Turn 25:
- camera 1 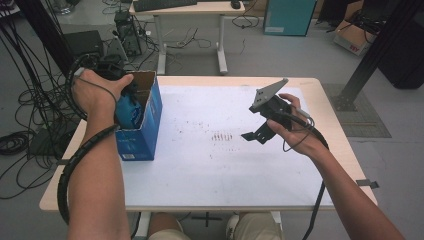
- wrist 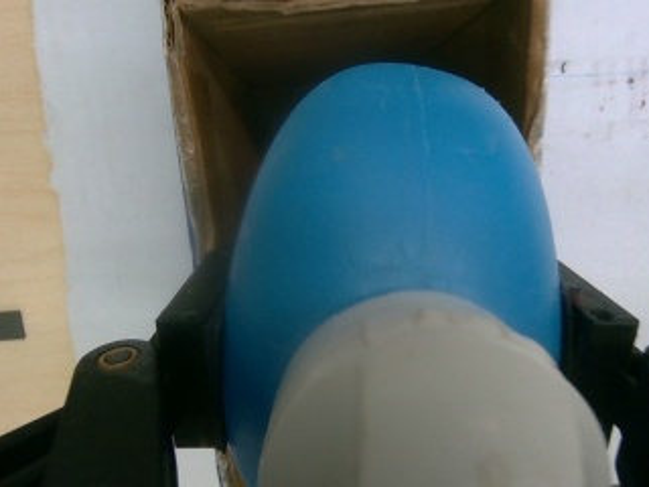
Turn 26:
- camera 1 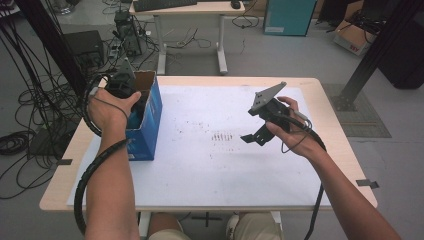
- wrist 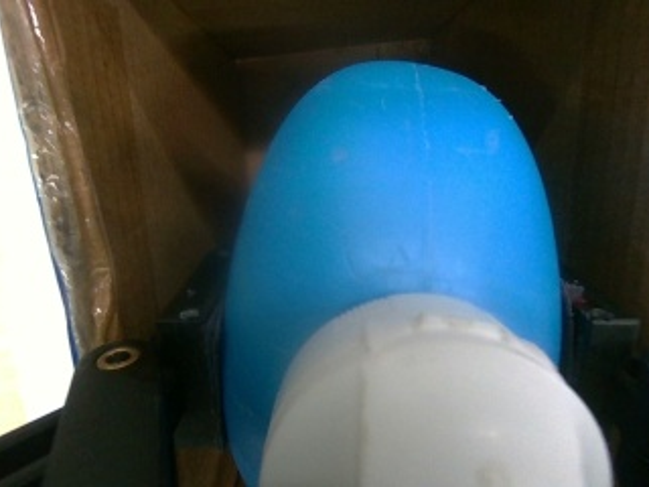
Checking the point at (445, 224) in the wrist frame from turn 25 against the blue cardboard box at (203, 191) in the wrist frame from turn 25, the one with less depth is the point at (445, 224) in the wrist frame from turn 25.
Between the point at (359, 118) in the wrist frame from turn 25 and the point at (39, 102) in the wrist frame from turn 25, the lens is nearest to the point at (359, 118) in the wrist frame from turn 25.
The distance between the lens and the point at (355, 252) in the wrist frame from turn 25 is 72mm.
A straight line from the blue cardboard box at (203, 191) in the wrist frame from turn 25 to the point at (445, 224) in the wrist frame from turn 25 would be 74mm long.
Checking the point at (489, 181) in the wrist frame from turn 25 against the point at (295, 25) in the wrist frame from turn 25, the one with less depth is the point at (489, 181) in the wrist frame from turn 25.
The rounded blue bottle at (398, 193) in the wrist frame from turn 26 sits 74mm from the camera.
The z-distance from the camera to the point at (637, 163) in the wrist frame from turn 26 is 81mm.
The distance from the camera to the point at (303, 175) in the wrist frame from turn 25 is 79mm.
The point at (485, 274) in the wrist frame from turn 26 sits 75mm from the camera.
